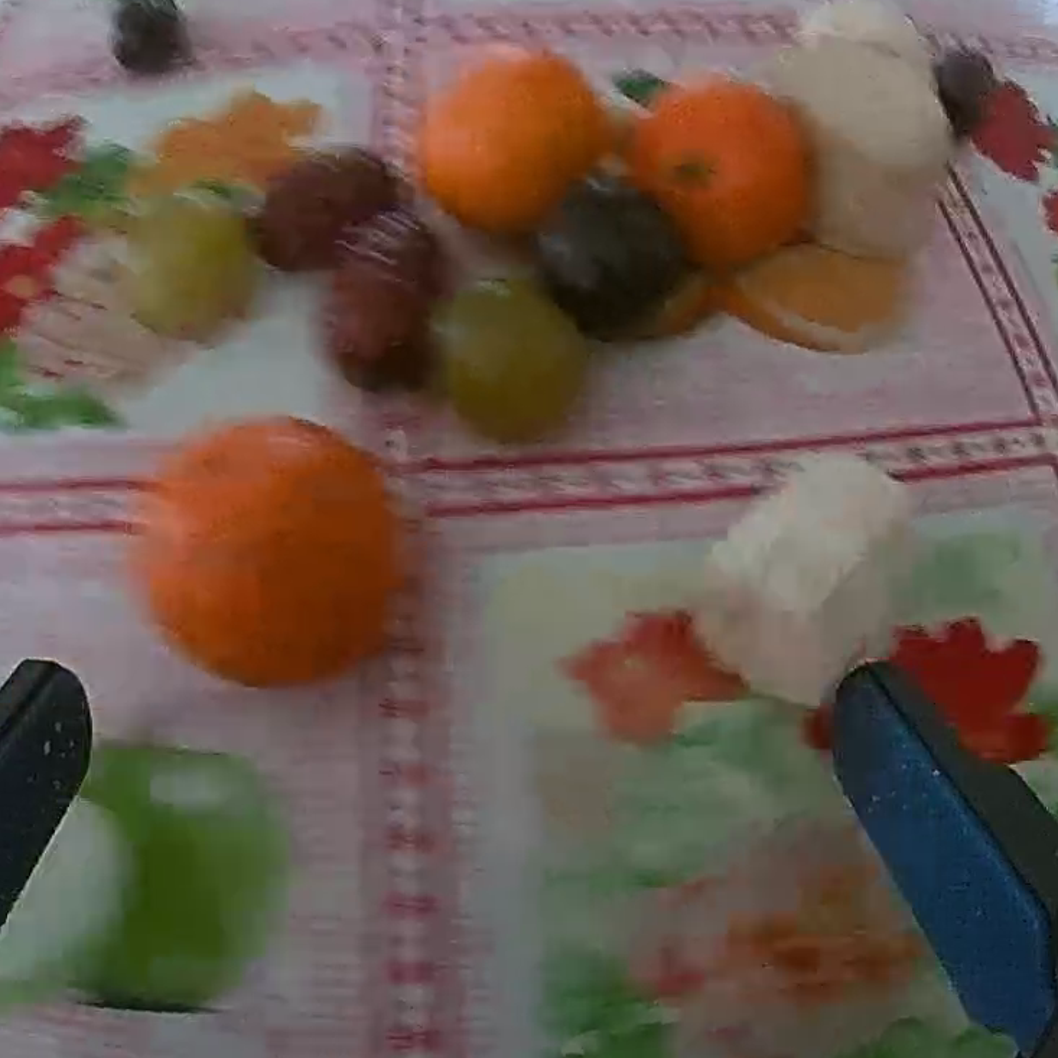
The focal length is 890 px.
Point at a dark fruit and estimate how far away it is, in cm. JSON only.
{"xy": [614, 257], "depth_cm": 13.7}
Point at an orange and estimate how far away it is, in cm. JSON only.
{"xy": [269, 537], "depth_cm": 10.4}
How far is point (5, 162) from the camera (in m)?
0.19
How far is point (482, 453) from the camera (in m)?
0.14
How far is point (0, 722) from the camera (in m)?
0.09
